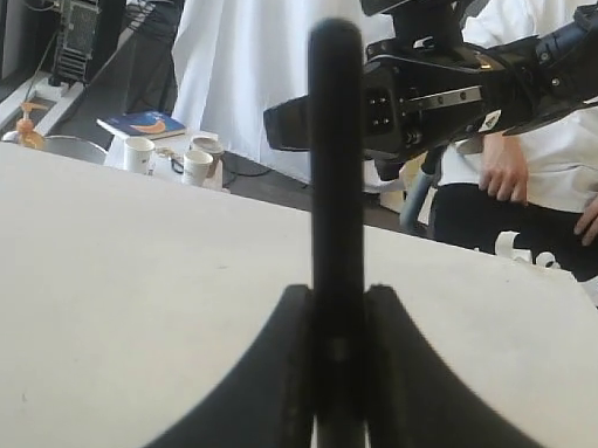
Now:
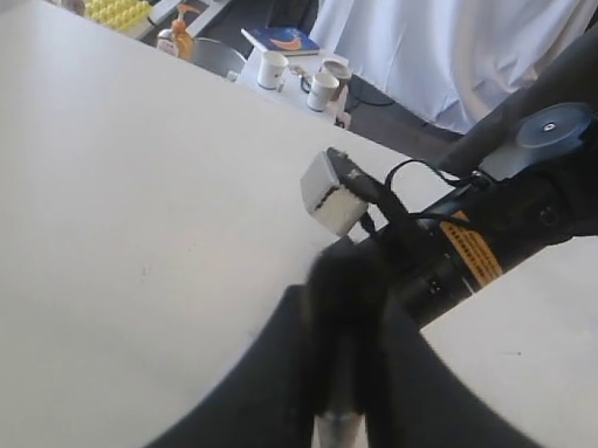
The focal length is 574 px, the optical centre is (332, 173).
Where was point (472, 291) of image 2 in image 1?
hidden
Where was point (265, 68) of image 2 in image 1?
[129, 155]
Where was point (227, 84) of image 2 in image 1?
[94, 168]
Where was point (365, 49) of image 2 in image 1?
[231, 123]
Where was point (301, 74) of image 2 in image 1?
[170, 156]
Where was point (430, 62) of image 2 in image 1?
hidden
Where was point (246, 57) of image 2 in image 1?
[106, 149]
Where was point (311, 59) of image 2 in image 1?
[178, 139]
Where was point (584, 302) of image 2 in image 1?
[502, 321]
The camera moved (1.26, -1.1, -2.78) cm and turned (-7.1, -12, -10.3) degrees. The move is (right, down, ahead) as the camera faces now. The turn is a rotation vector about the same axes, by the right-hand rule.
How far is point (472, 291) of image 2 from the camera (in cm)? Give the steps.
In image 1: hidden, so can't triangulate
Estimated depth ≈ 31.5 cm
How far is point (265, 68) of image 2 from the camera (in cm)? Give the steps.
In image 1: (129, 155)
Lens distortion: small
Corrected for the turn = (129, 155) rotated by (7.1, 12, 10.3) degrees = (267, 61)
Disparity in y = 61 − 68 = -7 px, too small to triangulate
Estimated depth ≈ 158.4 cm
